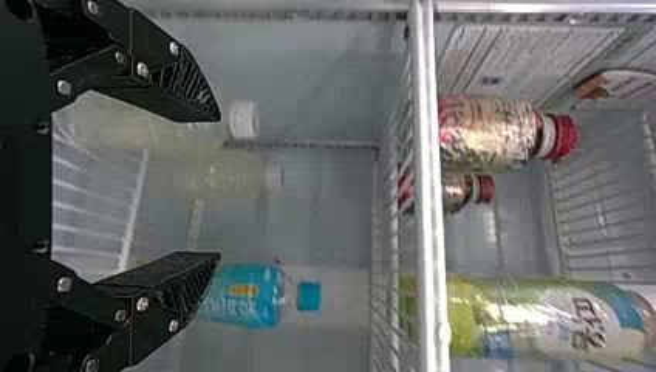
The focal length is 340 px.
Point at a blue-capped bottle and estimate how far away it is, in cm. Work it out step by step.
Pixel: (254, 293)
Endpoints: (259, 265), (259, 327)
Size in pixels = 327 - 265 = 62 px
True size: about 6.1 cm
Depth = focal length * true size / size in pixels = 340 * 6.1 / 62 = 33.5 cm
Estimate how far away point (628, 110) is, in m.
0.39
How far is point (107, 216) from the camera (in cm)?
33.3
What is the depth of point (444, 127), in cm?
25.3
